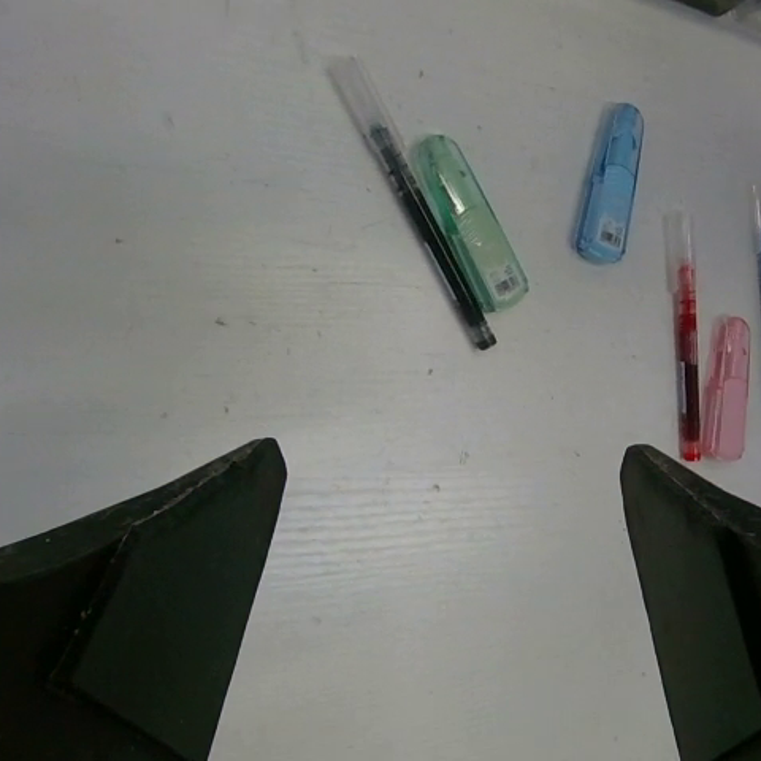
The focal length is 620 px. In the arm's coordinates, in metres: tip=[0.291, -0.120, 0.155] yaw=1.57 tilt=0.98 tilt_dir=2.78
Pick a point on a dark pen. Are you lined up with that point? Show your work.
Dark pen: at (347, 72)
Where the gripper would land if lowered straight down: (316, 425)
Gap right in the picture ≈ 0.011 m
Gap up in the picture ≈ 0.154 m
Picture right, in the arm's axes = (cos(yaw), sin(yaw)) = (cos(1.57), sin(1.57)) = (0.001, 1.000)
Picture up, in the arm's axes = (-sin(yaw), cos(yaw)) = (-1.000, 0.001)
Move = gap right × picture right + gap up × picture up = 0.011 × (0.001, 1.000) + 0.154 × (-1.000, 0.001) = (-0.154, 0.011) m
Target = tip + move = (0.291, -0.120) + (-0.154, 0.011) = (0.137, -0.109) m
Length of the move = √((-0.154)² + 0.011²) = 0.154 m
Lined up (within 0.02 m)? 0.154 ≥ 0.02, so no
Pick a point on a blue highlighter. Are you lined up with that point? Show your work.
Blue highlighter: at (601, 237)
Where the gripper would land if lowered straight down: (316, 425)
Gap right in the picture ≈ 0.138 m
Gap up in the picture ≈ 0.093 m
Picture right, in the arm's axes = (cos(yaw), sin(yaw)) = (cos(1.57), sin(1.57)) = (0.001, 1.000)
Picture up, in the arm's axes = (-sin(yaw), cos(yaw)) = (-1.000, 0.001)
Move = gap right × picture right + gap up × picture up = 0.138 × (0.001, 1.000) + 0.093 × (-1.000, 0.001) = (-0.093, 0.138) m
Target = tip + move = (0.291, -0.120) + (-0.093, 0.138) = (0.198, 0.018) m
Length of the move = √((-0.093)² + 0.138²) = 0.166 m
Lined up (within 0.02 m)? 0.166 ≥ 0.02, so no
